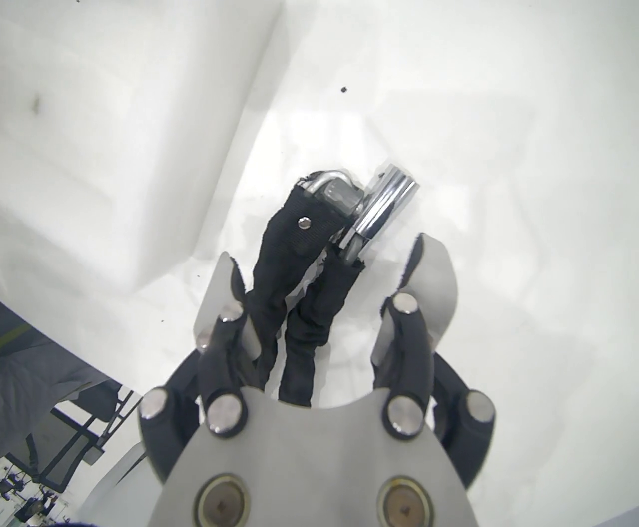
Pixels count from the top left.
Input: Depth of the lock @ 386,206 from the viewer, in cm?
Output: Depth: 11 centimeters.
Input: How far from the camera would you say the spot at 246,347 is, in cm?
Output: Roughly 9 centimeters.
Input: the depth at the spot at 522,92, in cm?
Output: I'd say 10 centimeters.
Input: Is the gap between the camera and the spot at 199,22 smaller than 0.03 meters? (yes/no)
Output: no
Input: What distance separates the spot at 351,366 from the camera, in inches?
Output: About 7 inches.
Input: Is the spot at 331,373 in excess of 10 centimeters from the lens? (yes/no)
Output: yes
